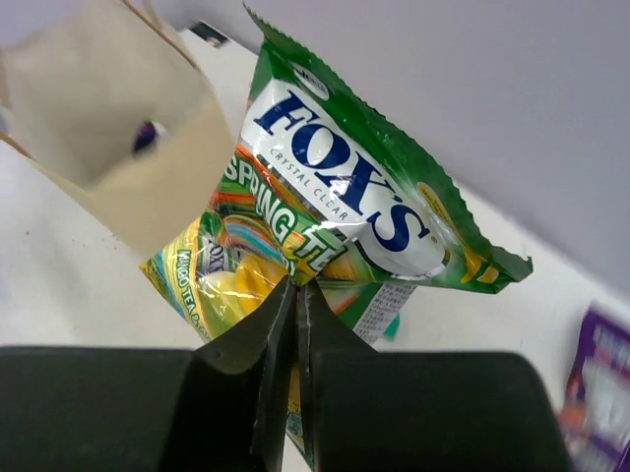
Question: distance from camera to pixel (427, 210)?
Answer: 0.129m

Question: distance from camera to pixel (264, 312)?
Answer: 0.103m

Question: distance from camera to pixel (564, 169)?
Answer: 0.390m

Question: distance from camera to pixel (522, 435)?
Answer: 0.030m

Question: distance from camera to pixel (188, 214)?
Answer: 0.321m

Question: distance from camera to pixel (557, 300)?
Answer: 0.437m

